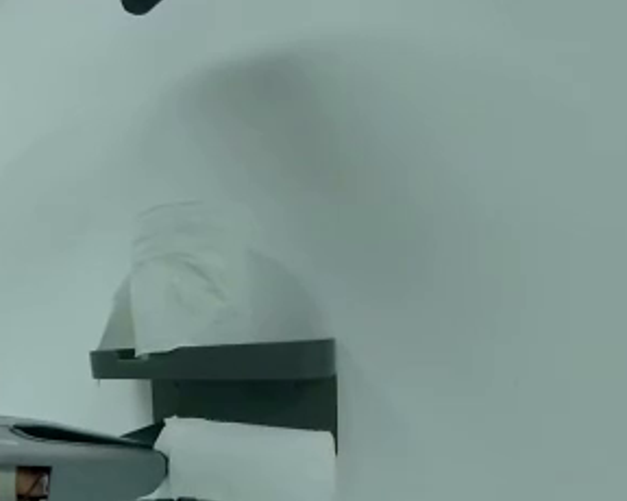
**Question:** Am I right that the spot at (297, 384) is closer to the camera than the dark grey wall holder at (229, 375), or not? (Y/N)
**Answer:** N

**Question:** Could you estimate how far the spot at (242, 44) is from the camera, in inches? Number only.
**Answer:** 13.7

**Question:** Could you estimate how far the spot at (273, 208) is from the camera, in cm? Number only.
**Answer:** 29.6

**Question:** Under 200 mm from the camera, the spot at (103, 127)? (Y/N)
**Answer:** N

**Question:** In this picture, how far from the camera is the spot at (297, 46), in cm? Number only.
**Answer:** 33.9

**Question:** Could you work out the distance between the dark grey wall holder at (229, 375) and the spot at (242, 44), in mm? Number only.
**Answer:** 343

